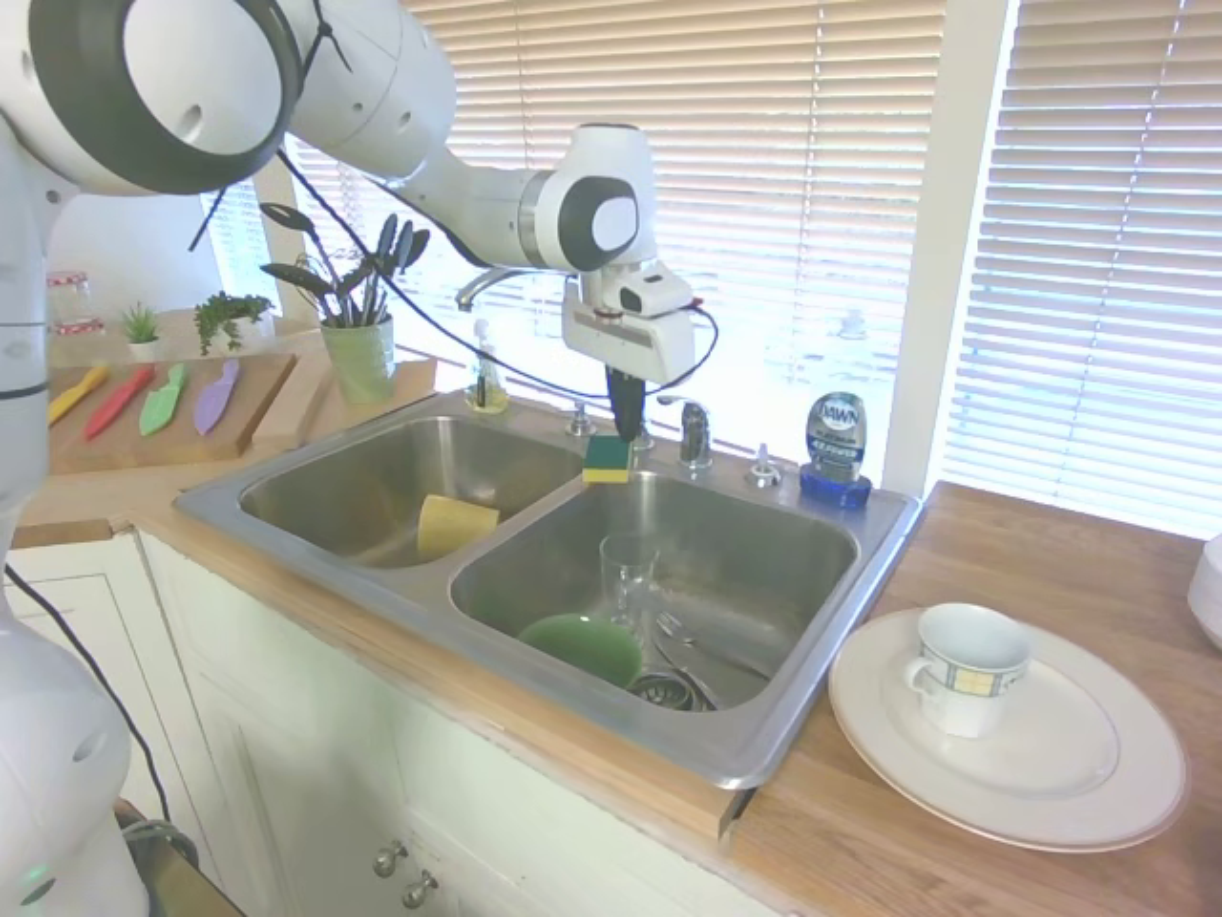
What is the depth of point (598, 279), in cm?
77.0
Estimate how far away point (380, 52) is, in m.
0.445
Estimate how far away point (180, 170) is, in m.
0.331
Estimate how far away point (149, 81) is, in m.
0.306
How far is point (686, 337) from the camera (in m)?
0.766
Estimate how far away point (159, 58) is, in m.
0.305
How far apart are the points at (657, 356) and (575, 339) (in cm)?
15.5
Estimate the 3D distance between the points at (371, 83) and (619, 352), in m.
0.421
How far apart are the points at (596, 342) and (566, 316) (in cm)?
6.2
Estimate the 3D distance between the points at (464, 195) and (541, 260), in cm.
9.5
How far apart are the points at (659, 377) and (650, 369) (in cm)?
1.6
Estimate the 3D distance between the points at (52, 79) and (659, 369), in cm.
55.0
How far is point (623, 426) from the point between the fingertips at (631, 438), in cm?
2.3
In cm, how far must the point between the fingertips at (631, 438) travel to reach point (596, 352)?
11.3
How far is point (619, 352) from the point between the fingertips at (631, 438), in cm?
12.1
